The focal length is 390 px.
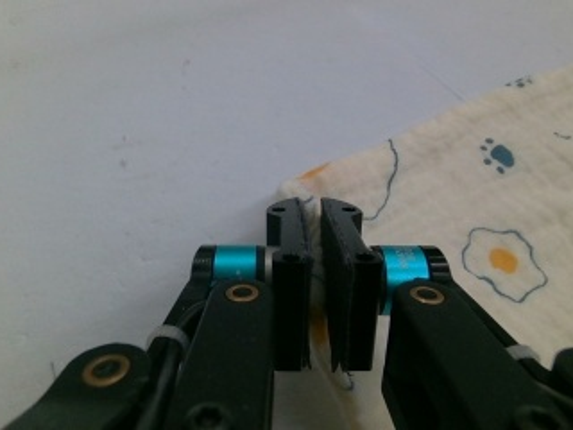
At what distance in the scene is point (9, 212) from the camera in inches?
4.81

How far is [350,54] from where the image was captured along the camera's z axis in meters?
0.194

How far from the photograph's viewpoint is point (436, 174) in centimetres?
14.9

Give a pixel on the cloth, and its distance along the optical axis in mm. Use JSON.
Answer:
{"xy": [464, 196], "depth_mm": 141}

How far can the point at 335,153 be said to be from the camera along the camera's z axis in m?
0.156

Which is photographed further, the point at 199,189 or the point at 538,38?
the point at 538,38

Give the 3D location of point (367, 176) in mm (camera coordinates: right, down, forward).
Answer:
(29, -14, 141)

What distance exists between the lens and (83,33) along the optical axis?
177mm

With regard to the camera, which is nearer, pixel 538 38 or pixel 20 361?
pixel 20 361

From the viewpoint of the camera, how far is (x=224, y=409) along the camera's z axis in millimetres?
47

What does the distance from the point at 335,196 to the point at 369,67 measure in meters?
0.092

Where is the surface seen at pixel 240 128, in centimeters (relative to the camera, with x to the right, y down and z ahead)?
(-1.9, -3.5, 15.6)

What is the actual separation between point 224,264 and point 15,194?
9.0 centimetres

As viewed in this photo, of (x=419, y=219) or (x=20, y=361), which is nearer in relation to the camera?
(x=20, y=361)

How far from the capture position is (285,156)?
151 mm

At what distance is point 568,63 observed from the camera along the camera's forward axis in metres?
0.216

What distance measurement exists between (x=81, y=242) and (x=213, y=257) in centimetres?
6.1

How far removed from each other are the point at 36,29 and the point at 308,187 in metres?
0.151
